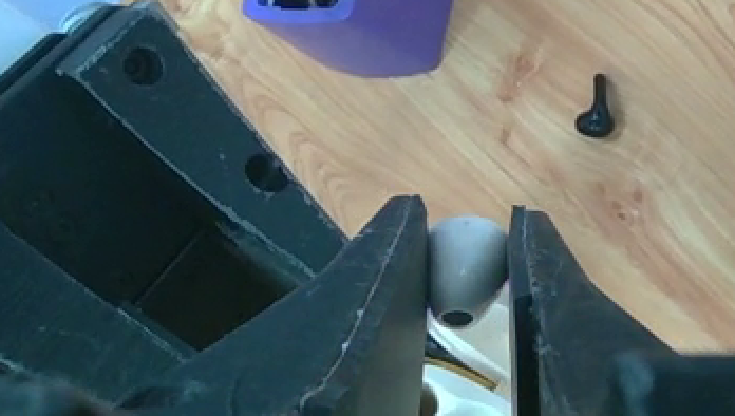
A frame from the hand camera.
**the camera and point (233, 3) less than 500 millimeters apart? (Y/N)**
N

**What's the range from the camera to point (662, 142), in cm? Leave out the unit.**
38.8

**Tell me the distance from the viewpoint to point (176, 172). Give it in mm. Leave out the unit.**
189

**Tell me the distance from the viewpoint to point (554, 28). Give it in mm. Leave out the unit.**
434

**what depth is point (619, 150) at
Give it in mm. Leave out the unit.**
401

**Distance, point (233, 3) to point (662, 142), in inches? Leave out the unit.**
12.6

